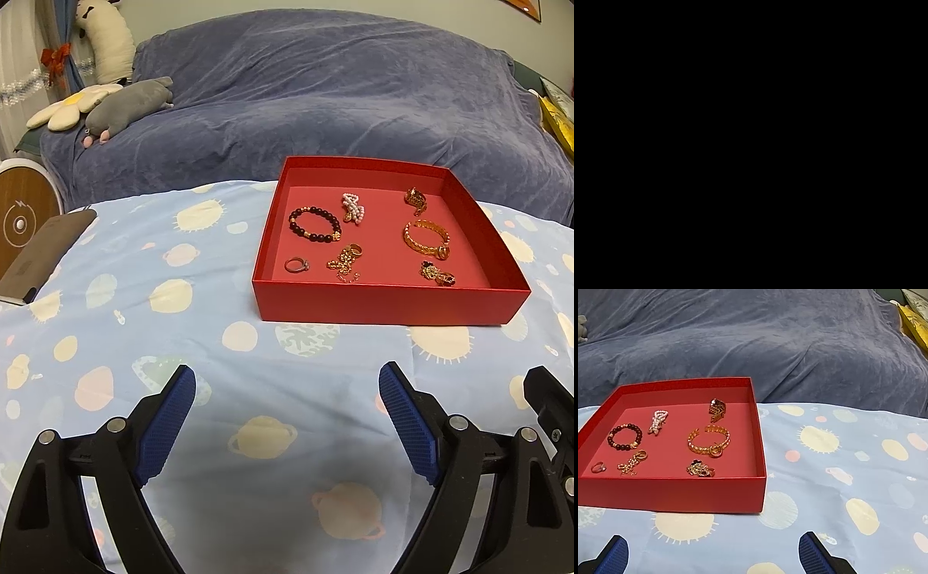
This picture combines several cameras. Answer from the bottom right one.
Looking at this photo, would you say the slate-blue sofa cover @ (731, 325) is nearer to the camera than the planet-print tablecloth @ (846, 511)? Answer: No
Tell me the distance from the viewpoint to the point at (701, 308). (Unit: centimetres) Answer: About 104.1 centimetres
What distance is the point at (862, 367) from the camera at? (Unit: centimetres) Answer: About 83.6 centimetres
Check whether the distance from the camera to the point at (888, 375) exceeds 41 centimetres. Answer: Yes
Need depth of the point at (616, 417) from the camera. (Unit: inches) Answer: About 14.5 inches
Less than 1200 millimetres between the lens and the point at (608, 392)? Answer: Yes
